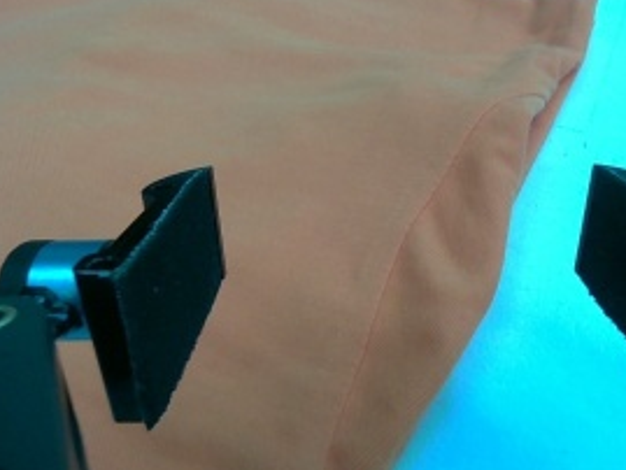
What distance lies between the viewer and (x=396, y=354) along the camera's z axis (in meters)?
0.14

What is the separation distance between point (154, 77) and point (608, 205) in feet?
0.71

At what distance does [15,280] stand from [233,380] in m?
0.07

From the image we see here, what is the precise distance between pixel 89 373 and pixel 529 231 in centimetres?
14.5

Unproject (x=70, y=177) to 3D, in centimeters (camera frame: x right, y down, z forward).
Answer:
(-9.3, -2.2, 20.3)

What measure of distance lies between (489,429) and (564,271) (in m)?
0.06

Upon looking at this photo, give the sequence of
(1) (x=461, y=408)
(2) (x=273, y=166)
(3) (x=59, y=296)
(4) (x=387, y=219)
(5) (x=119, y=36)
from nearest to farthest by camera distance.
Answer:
(3) (x=59, y=296) → (1) (x=461, y=408) → (4) (x=387, y=219) → (2) (x=273, y=166) → (5) (x=119, y=36)

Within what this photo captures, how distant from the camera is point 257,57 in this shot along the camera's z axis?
0.25m

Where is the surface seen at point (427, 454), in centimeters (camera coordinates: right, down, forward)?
(3.0, 5.7, 12.9)

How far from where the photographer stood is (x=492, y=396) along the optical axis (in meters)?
0.14

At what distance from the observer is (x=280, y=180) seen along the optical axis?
0.19 meters

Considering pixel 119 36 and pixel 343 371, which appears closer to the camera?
pixel 343 371

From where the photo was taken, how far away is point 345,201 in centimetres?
17.5

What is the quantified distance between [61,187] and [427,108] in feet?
0.47

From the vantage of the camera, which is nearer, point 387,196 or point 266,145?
point 387,196

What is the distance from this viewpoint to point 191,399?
144 millimetres

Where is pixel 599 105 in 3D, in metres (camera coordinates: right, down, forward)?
(0.125, -0.056, 0.208)

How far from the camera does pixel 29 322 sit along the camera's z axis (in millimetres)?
70

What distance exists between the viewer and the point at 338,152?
191 millimetres

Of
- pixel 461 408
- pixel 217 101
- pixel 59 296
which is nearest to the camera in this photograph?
pixel 59 296

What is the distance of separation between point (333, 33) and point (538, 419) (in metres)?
0.21

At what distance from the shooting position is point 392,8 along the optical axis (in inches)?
10.72

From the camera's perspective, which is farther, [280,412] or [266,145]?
[266,145]
